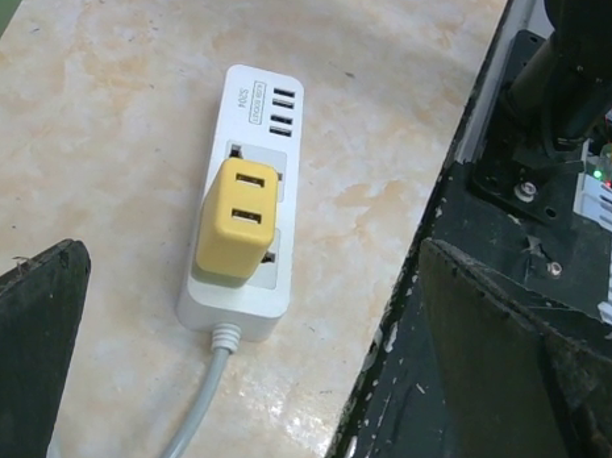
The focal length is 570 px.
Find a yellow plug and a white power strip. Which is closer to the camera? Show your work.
Yellow plug: pixel (240, 203), depth: about 23.3 cm
White power strip: pixel (259, 121), depth: about 32.3 cm
Comparison: 23.3 < 32.3
Closer to the camera: yellow plug
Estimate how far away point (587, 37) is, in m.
0.327
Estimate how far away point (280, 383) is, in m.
0.272
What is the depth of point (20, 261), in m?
0.276
